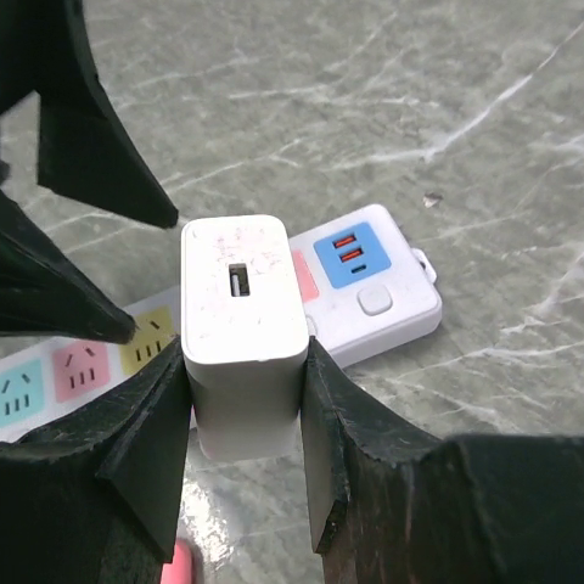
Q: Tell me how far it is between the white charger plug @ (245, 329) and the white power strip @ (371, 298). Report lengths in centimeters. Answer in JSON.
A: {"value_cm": 14.4}
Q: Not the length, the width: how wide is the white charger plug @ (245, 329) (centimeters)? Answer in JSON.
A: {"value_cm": 3.1}
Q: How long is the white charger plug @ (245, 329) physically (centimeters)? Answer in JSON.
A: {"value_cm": 7.7}
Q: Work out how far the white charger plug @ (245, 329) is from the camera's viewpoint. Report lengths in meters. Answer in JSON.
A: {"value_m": 0.119}
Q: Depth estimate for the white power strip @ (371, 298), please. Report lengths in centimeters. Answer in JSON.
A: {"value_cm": 25.0}
